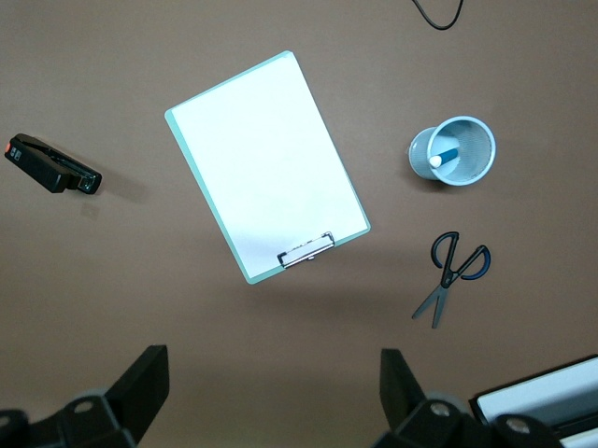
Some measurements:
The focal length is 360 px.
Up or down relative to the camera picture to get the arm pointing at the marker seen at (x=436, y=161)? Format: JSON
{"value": "up"}

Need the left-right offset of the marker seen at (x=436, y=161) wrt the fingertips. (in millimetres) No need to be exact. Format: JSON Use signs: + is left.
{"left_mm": -186}

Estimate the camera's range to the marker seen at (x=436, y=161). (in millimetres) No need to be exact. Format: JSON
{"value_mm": 457}

